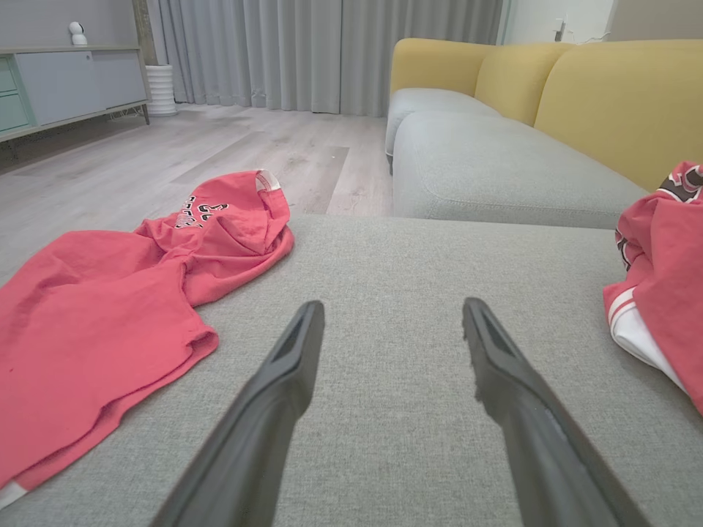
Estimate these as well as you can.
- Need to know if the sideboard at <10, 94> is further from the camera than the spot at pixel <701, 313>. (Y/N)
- Y
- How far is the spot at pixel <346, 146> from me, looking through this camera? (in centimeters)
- 246 cm
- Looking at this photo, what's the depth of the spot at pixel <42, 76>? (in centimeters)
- 190 cm
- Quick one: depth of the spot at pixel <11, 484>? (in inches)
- 7 in
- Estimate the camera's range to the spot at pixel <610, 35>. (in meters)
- 1.53 m
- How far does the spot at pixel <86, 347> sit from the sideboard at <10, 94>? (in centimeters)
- 219 cm
